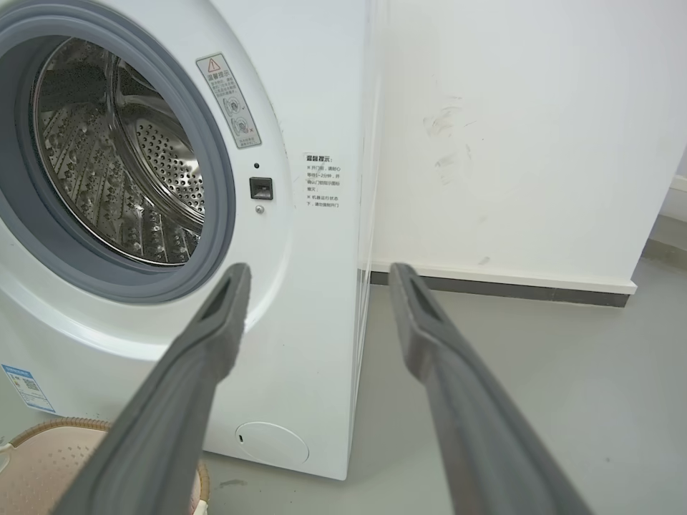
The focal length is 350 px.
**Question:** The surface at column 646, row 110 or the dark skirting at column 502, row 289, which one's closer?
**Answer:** surface at column 646, row 110

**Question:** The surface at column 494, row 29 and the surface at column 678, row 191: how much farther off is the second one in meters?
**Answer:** 0.556

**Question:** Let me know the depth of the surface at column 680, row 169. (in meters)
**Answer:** 1.231

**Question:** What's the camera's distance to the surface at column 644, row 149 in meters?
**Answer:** 0.792

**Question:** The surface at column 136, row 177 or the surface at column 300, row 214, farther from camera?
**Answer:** surface at column 136, row 177

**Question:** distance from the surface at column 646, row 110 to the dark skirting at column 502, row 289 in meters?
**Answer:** 0.504

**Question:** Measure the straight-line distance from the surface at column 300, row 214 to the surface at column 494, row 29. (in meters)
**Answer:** 0.678

